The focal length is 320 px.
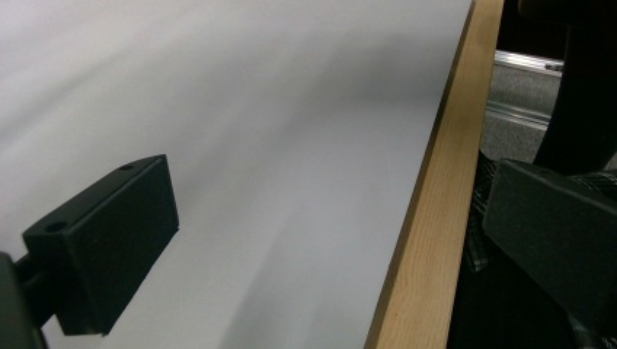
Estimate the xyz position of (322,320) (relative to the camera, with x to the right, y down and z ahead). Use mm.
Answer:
(6, 60, 129)

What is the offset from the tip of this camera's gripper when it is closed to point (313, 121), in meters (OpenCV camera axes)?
(-0.001, -0.030, 0.098)

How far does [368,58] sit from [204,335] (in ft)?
0.720

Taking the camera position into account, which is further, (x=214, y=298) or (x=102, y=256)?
(x=214, y=298)

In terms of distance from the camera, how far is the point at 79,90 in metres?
0.224

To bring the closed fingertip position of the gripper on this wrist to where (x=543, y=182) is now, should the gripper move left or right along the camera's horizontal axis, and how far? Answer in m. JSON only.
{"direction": "right", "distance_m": 0.050}

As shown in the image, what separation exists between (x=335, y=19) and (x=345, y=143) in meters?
0.158

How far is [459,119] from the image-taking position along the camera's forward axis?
8.93 inches

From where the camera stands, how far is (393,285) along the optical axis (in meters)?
0.150

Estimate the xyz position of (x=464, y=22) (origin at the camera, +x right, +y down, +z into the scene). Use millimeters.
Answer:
(145, -141, 291)

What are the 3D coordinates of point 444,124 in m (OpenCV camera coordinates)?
(0.097, -0.036, 0.224)

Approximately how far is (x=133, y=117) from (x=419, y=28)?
246 millimetres

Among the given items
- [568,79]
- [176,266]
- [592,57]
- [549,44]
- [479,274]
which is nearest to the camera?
[176,266]

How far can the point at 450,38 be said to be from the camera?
0.270m

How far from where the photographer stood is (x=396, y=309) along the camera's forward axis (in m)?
0.143

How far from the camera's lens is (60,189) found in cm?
17.0

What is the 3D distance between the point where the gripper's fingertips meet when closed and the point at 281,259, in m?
0.061

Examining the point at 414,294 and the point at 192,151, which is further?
the point at 192,151

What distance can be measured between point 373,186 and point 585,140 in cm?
27.8

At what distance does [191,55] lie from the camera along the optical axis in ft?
0.832

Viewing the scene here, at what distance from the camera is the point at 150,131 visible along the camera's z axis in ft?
0.652

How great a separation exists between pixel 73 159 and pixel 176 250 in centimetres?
9.5

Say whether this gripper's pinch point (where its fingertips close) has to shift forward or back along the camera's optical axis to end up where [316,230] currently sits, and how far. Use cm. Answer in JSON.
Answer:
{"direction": "forward", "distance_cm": 4.8}

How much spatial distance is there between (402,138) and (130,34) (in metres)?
0.252

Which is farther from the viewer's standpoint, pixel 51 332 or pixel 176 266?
pixel 176 266

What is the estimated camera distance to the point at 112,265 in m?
0.065

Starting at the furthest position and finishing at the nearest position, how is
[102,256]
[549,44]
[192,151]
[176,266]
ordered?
[549,44] → [192,151] → [176,266] → [102,256]
